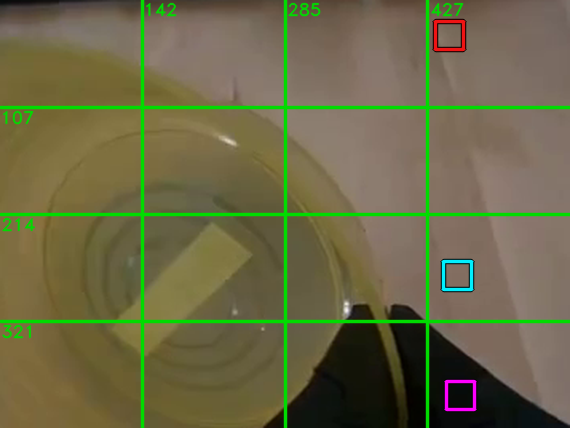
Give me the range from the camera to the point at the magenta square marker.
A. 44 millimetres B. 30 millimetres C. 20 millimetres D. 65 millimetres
D
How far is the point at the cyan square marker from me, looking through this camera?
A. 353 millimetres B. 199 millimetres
A
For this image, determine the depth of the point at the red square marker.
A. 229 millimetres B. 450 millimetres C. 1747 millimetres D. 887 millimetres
B
